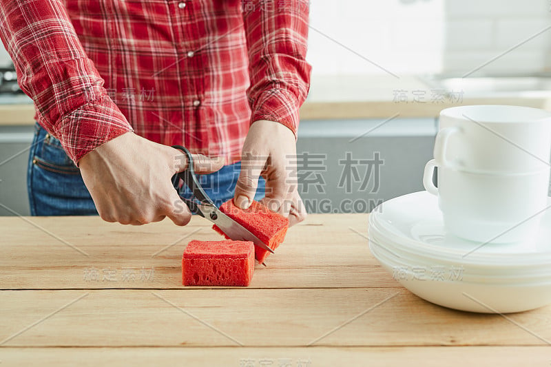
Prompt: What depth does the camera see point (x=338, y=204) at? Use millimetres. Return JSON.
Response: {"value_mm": 1515}

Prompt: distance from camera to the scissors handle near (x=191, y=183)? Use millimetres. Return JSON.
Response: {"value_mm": 866}

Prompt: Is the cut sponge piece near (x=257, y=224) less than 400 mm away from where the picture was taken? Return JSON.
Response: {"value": false}

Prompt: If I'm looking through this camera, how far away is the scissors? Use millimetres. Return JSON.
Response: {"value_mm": 852}

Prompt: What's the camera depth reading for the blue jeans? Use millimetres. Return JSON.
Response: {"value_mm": 1106}

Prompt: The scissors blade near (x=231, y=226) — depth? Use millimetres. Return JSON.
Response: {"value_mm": 858}

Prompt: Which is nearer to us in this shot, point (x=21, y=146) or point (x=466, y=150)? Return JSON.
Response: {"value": "point (x=466, y=150)"}

